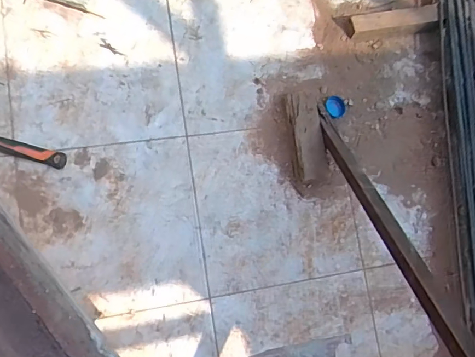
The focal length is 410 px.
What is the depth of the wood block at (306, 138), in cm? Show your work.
Opposite edges: (299, 92), (312, 181)
True size ≈ 22.3 cm
Size in pixels = √((312 − 299)² + (181 − 92)²) = 90 px
Depth = focal length × true size ÷ size in pixels = 410 × 22.3 ÷ 90 = 101.6 cm
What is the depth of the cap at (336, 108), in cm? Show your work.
Opposite edges: (335, 95), (335, 118)
True size ≈ 5.8 cm
Size in pixels = 118 − 95 = 23 px
Depth = focal length × true size ÷ size in pixels = 410 × 5.8 ÷ 23 = 103.4 cm
